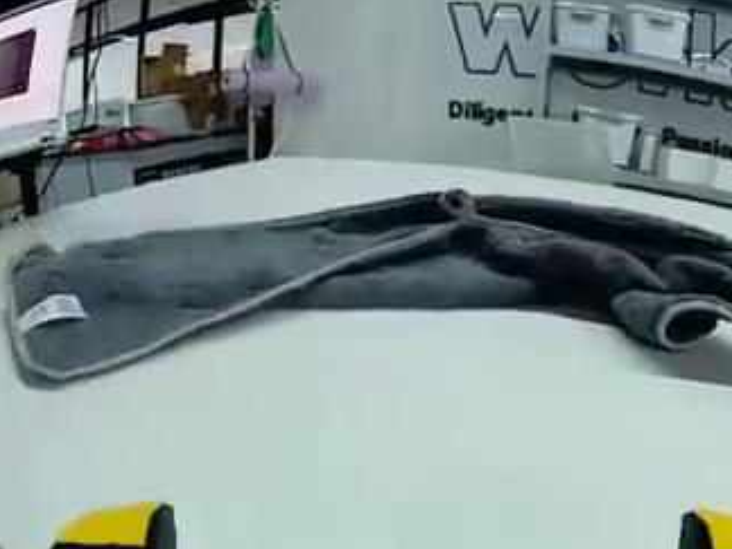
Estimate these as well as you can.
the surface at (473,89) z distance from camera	2661 mm
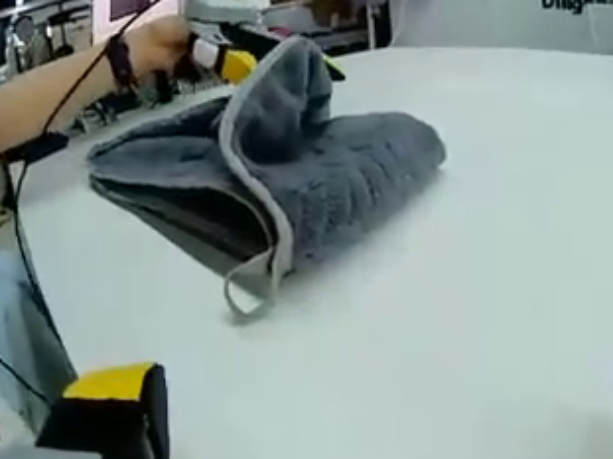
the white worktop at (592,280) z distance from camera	170 mm
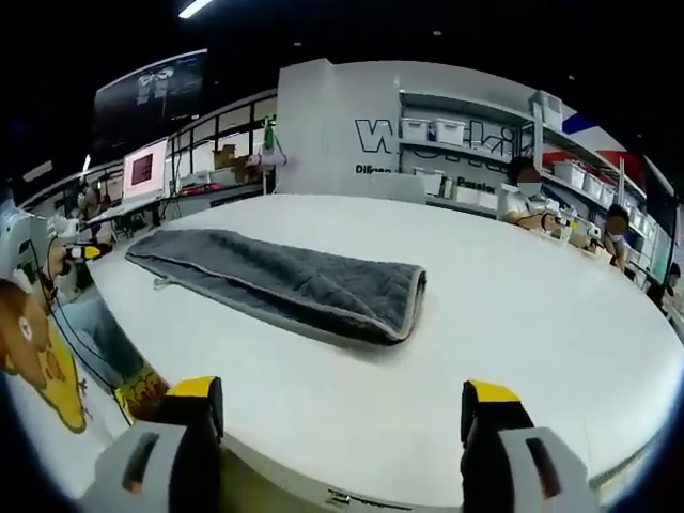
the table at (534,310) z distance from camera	252 mm
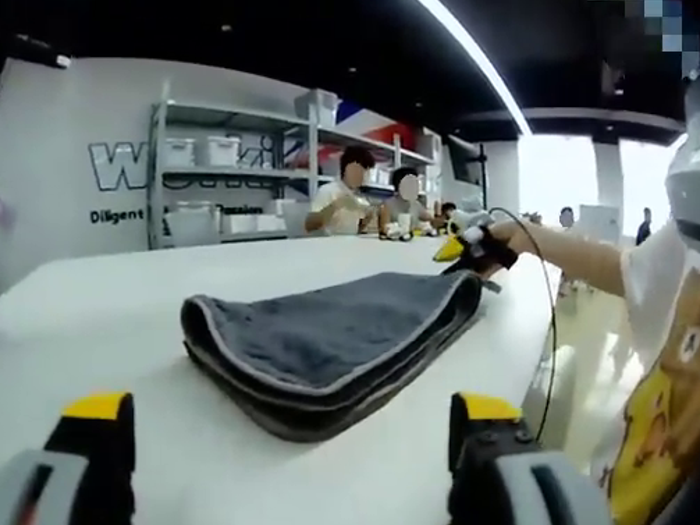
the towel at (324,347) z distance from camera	215 mm
